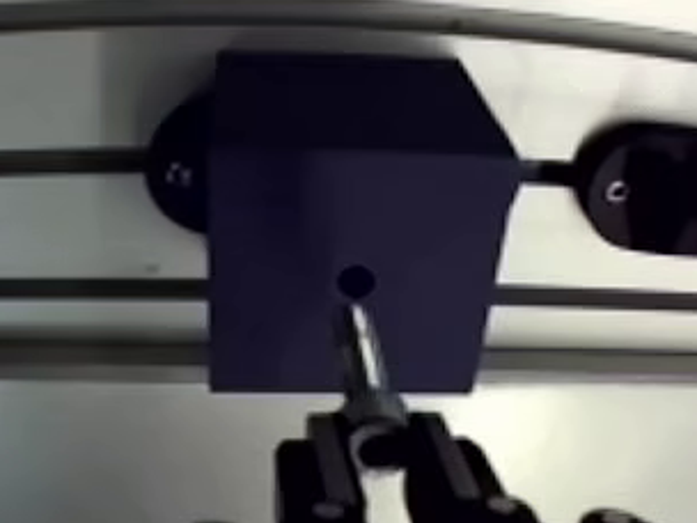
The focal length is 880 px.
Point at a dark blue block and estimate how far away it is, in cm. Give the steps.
Position in the image: (361, 150)
Edge pixels: (209, 222), (505, 222)
Apparent span = 505 - 209 = 296 px
Real span ~ 7.3 cm
Distance = focal length * real span / apparent span = 880 * 7.3 / 296 = 21.7 cm
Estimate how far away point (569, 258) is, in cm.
29.2
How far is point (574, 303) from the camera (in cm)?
30.8
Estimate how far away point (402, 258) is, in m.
0.22
